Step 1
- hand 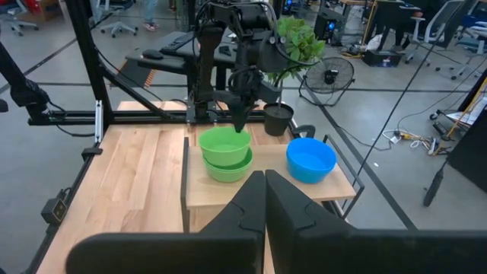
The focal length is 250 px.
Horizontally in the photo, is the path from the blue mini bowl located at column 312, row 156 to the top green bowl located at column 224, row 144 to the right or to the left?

left

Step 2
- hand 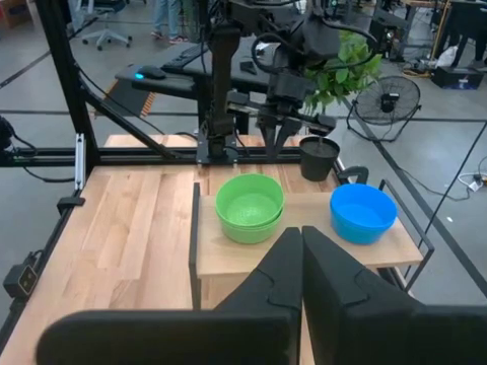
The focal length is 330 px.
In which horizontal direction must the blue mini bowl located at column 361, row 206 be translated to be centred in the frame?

left

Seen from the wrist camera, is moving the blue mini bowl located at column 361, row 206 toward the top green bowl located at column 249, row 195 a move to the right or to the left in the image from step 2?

left

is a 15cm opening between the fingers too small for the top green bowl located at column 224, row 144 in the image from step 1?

no

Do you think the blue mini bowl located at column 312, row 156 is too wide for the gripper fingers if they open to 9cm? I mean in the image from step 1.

yes

